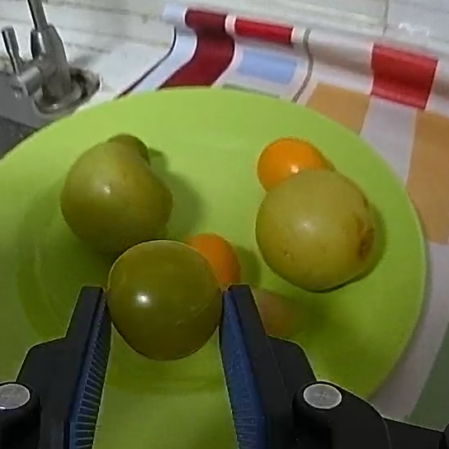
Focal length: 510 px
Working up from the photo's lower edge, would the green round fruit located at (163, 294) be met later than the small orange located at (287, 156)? no
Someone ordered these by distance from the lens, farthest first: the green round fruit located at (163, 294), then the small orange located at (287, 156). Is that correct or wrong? wrong
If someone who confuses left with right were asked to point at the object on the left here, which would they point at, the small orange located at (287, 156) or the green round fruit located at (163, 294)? the small orange
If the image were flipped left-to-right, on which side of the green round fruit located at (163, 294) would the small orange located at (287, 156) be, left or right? left
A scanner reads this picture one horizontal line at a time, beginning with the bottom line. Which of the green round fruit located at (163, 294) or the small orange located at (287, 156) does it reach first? the green round fruit
